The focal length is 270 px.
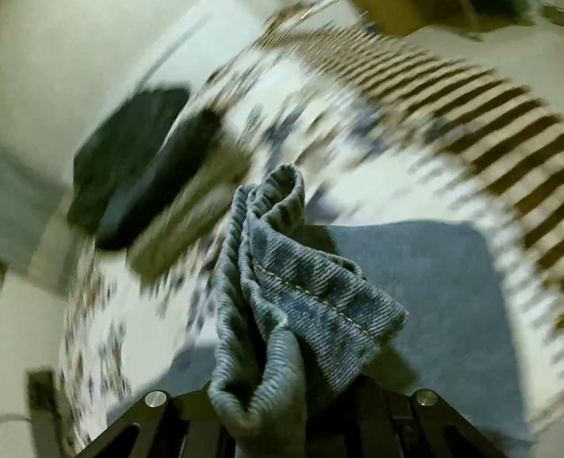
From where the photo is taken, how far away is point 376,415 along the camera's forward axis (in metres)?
0.06

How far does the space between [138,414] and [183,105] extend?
6.821 ft

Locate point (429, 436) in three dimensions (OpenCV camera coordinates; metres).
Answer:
(0.038, 0.052, 0.045)

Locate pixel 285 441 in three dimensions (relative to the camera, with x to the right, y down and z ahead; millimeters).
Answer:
(0, 61, 59)

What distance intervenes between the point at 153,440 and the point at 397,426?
2.64 inches

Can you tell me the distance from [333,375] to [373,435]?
24 mm

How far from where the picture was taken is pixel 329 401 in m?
0.07

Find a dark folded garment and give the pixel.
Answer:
[134,172]

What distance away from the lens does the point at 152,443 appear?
0.148 feet

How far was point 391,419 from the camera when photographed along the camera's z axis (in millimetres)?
57

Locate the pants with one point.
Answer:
[435,272]

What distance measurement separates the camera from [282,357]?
0.224ft

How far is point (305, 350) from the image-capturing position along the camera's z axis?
0.241ft

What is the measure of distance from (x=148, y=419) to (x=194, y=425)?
0.01m

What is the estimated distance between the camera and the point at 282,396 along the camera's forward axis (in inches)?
2.39

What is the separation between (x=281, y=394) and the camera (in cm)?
6.1
